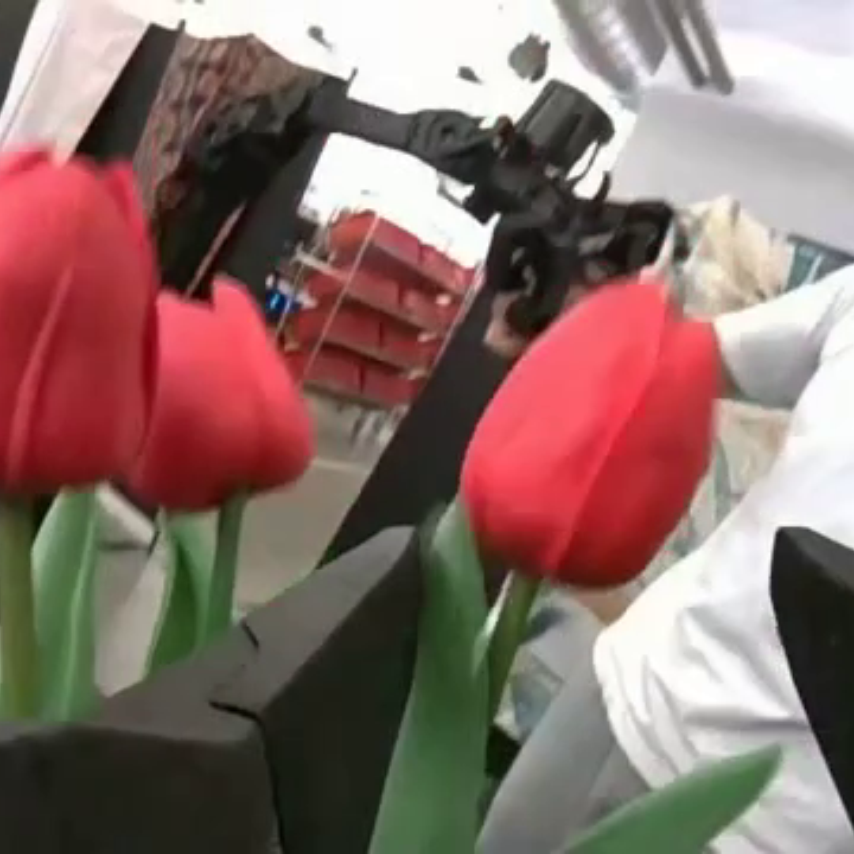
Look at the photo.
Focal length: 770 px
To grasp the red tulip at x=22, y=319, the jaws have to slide left.
